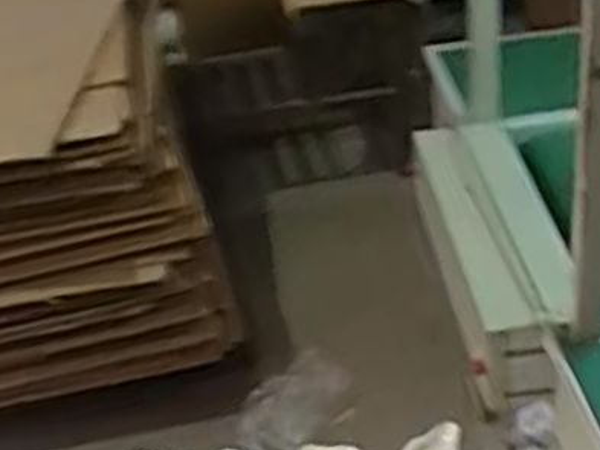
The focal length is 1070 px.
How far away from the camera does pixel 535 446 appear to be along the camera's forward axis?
90.26 inches

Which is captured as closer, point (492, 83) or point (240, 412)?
point (492, 83)

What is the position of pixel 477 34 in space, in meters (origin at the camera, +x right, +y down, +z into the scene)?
(0.311, -0.333, 1.901)

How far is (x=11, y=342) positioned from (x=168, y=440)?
16.42 inches

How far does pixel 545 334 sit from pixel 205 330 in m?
1.105

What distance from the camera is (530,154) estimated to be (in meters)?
1.937

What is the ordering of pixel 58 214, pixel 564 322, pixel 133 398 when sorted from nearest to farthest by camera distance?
pixel 564 322 → pixel 58 214 → pixel 133 398

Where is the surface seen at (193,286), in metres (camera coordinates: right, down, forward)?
(-0.228, 0.131, 2.289)

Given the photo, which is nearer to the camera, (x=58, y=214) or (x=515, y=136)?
(x=515, y=136)

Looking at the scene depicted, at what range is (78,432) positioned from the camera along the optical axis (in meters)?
2.346

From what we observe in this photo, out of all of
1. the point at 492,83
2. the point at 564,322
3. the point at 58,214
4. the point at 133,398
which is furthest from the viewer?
the point at 133,398

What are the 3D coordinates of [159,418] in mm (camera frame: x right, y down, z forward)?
(-313, 432, 2374)

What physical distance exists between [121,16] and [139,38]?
0.111 m

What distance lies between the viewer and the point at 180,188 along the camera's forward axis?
225.9 centimetres

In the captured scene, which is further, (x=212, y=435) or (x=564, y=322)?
(x=212, y=435)

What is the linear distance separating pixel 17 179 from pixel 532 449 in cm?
121.0

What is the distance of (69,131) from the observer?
6.854 feet

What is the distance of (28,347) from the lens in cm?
226.0

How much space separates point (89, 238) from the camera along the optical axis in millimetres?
2170

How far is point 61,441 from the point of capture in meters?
2.352

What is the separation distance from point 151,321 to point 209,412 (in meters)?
0.267

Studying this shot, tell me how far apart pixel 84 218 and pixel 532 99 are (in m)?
0.895

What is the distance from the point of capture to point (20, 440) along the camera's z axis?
7.595 feet
